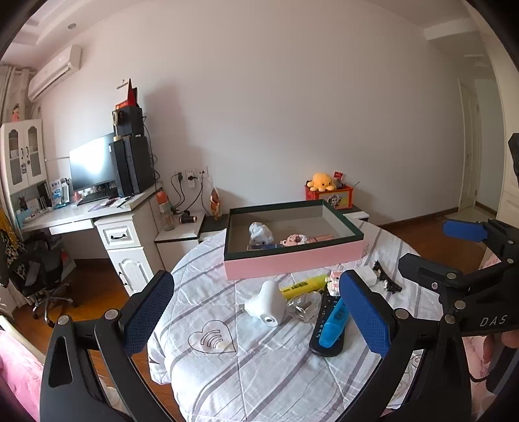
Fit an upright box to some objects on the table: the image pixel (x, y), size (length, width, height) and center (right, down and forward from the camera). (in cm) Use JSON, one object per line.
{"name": "white plastic device", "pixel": [269, 306], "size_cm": [5.0, 4.5, 4.6], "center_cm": [1.3, 13.6, 25.4]}

